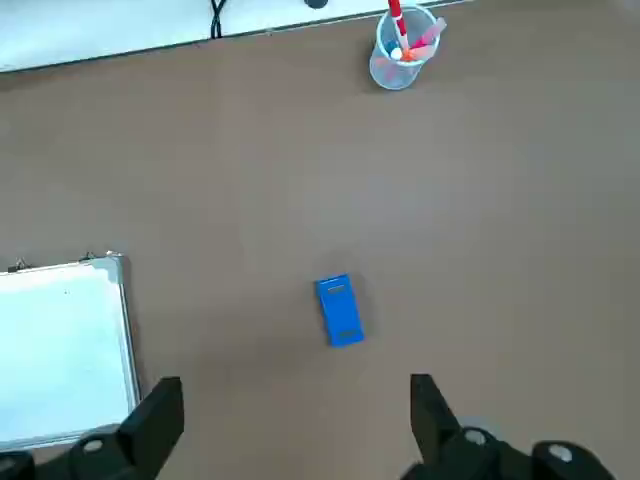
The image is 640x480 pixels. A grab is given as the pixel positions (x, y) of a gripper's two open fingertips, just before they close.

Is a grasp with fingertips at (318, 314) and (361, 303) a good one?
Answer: Yes

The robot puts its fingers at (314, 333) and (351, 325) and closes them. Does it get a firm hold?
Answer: No

